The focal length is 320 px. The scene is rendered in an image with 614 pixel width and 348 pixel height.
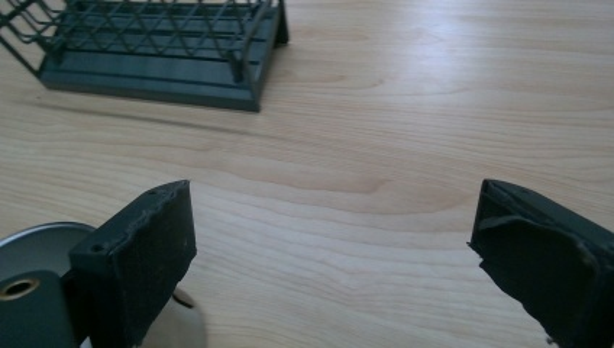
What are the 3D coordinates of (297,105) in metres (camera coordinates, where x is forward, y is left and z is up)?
(0.259, 0.007, 0.056)

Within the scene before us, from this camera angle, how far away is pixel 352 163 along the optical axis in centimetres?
22.1

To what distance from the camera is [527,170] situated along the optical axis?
201 millimetres

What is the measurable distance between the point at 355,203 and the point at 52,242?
153 millimetres

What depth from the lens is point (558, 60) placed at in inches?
9.82

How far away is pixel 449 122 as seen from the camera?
230 mm

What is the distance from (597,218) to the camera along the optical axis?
0.179 meters

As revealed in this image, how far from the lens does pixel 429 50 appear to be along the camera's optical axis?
0.903 ft

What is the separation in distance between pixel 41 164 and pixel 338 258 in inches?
10.12

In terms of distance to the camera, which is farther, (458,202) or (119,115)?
(119,115)

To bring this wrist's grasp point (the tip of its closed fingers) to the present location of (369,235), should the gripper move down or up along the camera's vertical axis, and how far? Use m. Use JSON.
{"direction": "down", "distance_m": 0.031}

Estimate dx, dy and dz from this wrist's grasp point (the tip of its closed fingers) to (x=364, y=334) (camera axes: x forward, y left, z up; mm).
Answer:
(50, -21, -77)

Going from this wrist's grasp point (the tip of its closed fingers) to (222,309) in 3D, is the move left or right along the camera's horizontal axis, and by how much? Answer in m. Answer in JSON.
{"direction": "left", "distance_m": 0.057}

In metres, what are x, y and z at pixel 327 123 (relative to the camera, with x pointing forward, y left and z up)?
(0.243, -0.017, 0.038)

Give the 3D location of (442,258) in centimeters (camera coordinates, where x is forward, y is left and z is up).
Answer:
(17.8, -7.7, -4.8)

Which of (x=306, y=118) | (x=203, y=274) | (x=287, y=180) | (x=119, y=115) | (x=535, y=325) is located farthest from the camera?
(x=119, y=115)

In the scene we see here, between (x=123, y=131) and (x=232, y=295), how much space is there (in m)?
0.178

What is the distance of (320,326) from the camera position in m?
0.167

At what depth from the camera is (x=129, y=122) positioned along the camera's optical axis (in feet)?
0.898

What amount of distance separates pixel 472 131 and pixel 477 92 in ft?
0.134

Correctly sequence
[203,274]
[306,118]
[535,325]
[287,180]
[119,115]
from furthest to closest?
[119,115] > [306,118] > [287,180] > [203,274] > [535,325]

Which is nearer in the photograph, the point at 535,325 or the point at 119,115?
the point at 535,325

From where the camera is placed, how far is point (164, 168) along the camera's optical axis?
240 mm

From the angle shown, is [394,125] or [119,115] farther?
[119,115]

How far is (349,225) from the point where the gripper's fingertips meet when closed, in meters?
0.089

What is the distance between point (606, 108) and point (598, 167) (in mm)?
55

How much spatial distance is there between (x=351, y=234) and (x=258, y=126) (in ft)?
0.377
